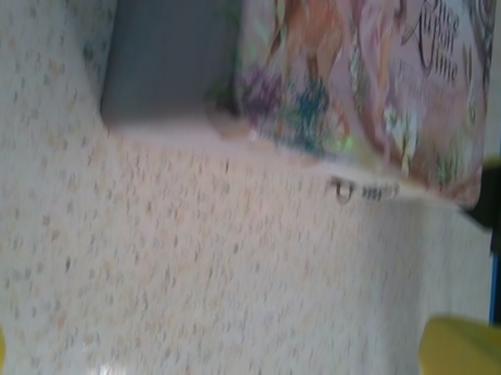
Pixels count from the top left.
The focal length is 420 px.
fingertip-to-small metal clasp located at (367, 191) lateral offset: right 78 millimetres
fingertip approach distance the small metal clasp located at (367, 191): 118 millimetres
